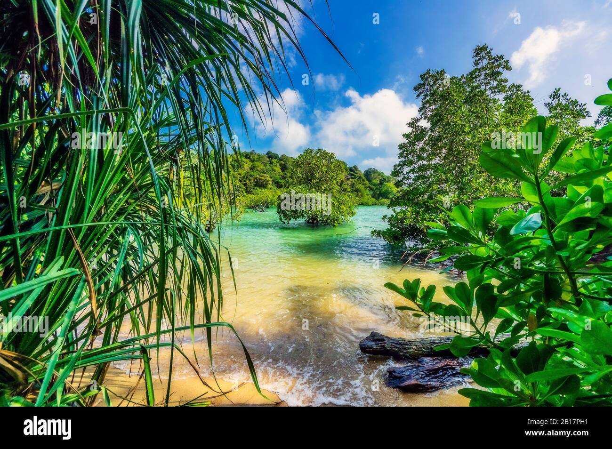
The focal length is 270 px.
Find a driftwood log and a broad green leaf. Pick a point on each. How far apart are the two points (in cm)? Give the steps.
Driftwood log: at (422, 361), depth ≈ 220.4 cm
Broad green leaf: at (503, 165), depth ≈ 65.0 cm
Offset in the image plane ≈ 134.2 cm
Depth offset = 220.4 - 65.0 = 155.4 cm
Total distance = √(offset in the image plane² + depth offset²) = √(134.2² + 155.4²) = 205.3 cm
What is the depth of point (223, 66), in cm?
111.9
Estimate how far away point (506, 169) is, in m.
0.65
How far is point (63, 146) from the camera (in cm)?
96.2
